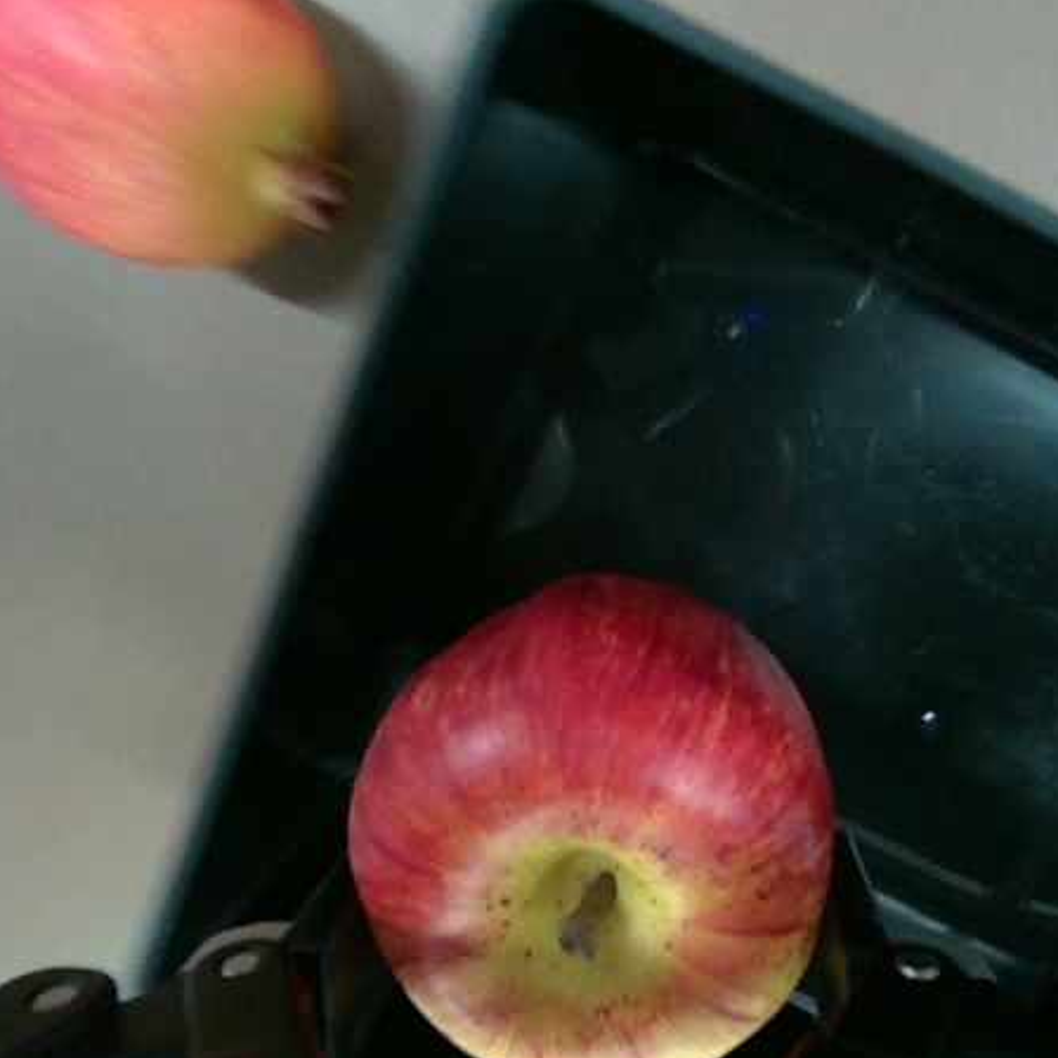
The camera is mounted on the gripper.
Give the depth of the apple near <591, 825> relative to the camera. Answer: The apple near <591, 825> sits about 119mm away.
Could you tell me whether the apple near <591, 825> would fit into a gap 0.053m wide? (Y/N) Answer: N.
